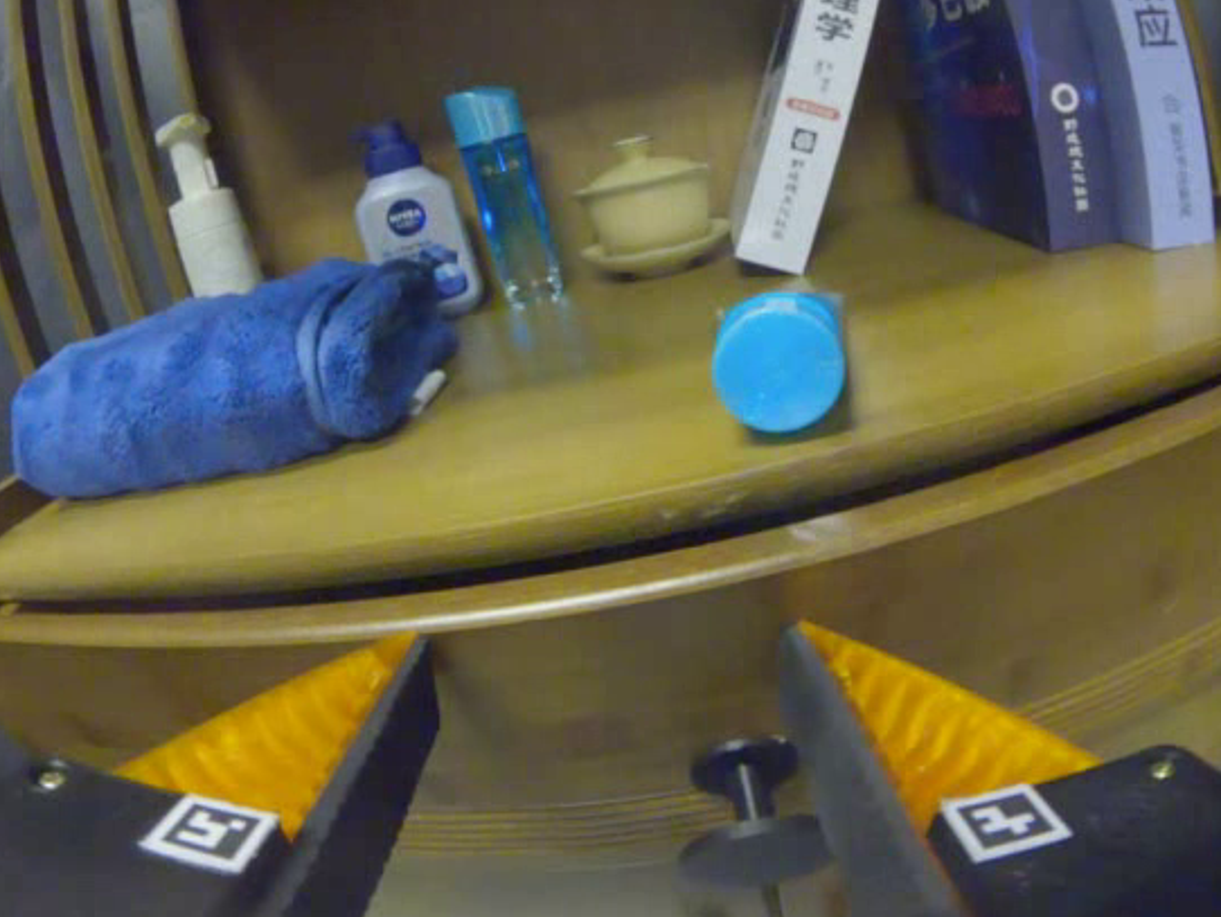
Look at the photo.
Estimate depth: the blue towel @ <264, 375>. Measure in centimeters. About 21.7 cm
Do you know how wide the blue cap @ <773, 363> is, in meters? About 0.030 m
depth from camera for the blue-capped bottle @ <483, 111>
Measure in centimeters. About 37.7 cm
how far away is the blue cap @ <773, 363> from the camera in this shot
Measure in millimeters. About 167 mm
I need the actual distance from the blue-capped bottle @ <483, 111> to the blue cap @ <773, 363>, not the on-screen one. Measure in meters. About 0.284 m
